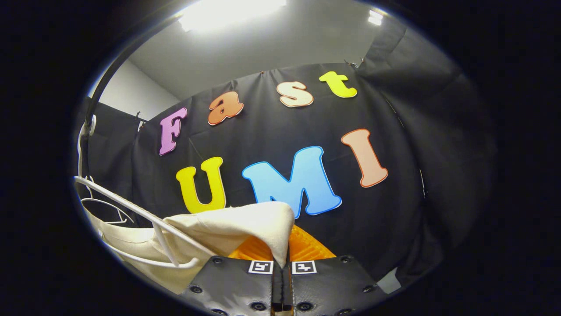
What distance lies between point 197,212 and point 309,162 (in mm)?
586

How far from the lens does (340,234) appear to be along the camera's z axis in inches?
19.56

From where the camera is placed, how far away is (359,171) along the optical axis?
0.547 meters

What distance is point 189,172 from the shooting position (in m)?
0.602

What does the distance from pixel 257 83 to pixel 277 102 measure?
22.6cm

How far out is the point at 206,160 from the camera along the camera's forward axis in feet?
1.998

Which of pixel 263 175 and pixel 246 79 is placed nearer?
pixel 263 175

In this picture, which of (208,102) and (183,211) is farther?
(208,102)

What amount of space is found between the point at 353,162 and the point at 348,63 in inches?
36.06

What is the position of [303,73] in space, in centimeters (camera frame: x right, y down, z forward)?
(13.9, -62.2, 71.3)

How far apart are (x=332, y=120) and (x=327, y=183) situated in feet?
1.100

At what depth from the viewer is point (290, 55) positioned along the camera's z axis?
139.4 centimetres

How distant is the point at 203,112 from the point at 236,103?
220 mm

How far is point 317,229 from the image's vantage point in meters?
0.504

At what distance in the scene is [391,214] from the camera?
498 millimetres

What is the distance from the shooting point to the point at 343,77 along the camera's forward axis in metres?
0.691

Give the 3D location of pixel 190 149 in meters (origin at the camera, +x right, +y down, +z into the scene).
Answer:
(-0.486, -0.070, 0.636)

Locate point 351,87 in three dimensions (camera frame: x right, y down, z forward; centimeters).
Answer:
(42.4, -50.4, 66.4)

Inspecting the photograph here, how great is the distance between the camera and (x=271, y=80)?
0.708m

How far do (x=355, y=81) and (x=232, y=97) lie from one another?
0.782 m
